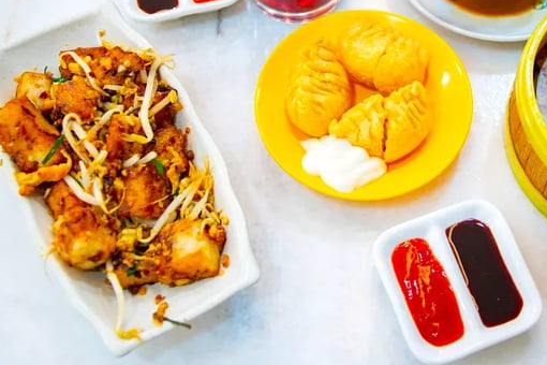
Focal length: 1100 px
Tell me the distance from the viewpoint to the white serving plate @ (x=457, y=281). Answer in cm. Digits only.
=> 67
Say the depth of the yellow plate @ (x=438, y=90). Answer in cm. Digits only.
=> 74
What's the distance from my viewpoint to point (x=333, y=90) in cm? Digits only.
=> 72
